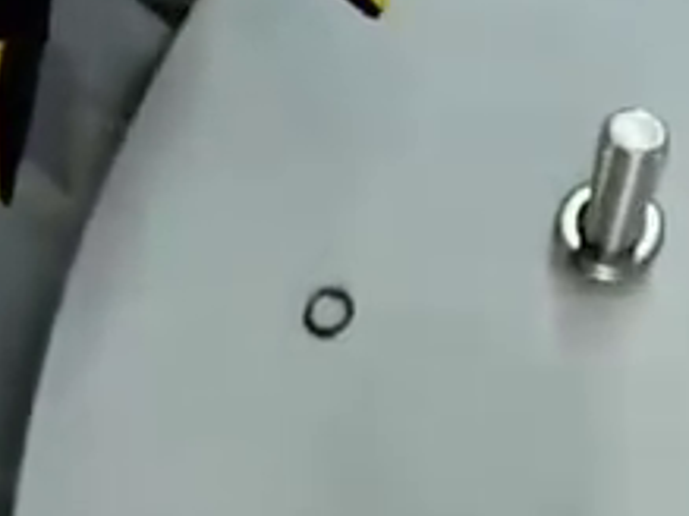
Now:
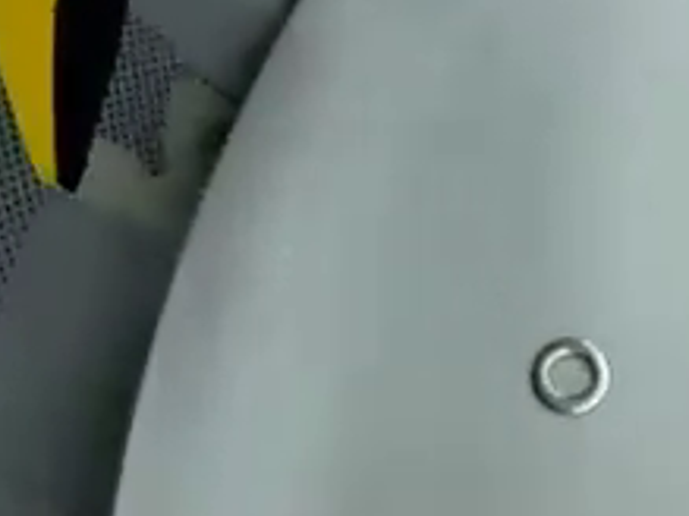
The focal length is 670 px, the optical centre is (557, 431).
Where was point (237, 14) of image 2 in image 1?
[128, 48]
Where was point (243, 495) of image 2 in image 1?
[111, 408]
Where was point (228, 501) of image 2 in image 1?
[100, 413]
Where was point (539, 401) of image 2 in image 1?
[309, 331]
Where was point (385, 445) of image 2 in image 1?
[204, 367]
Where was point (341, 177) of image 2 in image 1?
[191, 176]
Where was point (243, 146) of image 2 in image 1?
[127, 154]
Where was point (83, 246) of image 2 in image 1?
[10, 234]
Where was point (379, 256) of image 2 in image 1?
[211, 233]
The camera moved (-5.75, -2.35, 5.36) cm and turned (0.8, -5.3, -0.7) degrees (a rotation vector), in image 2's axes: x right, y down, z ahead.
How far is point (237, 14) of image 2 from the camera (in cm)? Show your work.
In image 1: (128, 48)
Lens distortion: too large to triangulate
Estimated depth ≈ 19.4 cm
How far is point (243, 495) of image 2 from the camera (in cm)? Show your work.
In image 1: (111, 408)
Lens distortion: too large to triangulate
Estimated depth ≈ 15.7 cm
